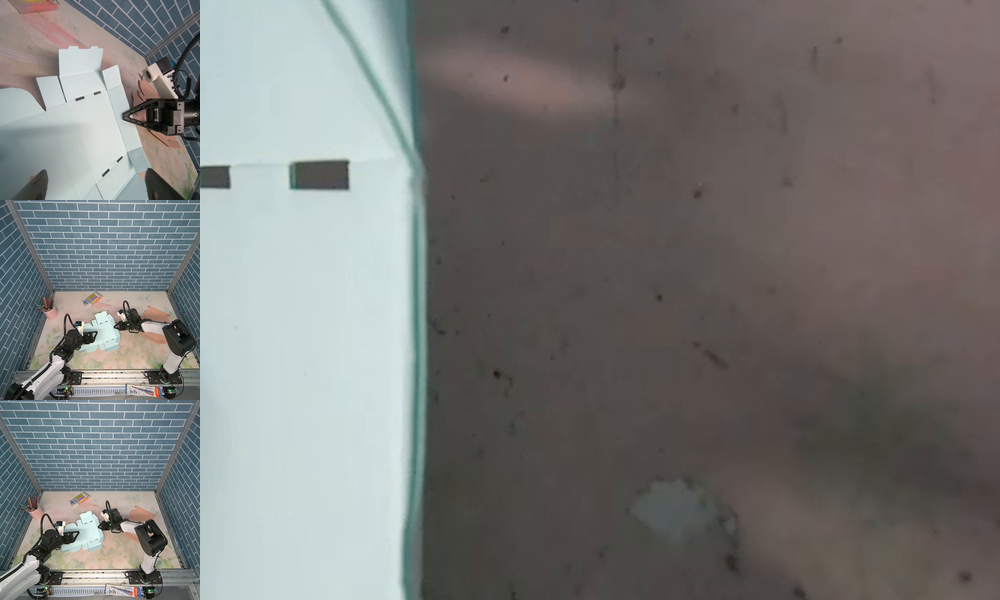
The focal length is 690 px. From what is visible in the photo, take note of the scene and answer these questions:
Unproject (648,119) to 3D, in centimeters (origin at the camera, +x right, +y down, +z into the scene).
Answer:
(0.8, -3.1, 13.8)

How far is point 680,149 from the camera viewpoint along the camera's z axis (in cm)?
13.5

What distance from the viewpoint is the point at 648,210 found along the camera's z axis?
0.446 ft

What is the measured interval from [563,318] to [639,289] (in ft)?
0.052

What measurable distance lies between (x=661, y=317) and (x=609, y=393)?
16 millimetres

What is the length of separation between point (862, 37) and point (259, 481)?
0.134m

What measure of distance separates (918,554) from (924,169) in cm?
5.2

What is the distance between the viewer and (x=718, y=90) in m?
0.133

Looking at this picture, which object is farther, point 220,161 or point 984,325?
point 220,161

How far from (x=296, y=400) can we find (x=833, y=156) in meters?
0.104

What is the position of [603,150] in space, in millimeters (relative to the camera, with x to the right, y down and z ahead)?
(-1, -27, 141)

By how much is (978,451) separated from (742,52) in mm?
68

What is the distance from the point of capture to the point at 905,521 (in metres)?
0.116

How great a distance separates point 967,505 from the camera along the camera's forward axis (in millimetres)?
114

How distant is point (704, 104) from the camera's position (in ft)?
0.440

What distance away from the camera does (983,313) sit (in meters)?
0.115

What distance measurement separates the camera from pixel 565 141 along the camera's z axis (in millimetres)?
144

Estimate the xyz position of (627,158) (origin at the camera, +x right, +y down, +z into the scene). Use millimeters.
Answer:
(4, -25, 138)

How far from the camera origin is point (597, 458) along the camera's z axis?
0.444 feet
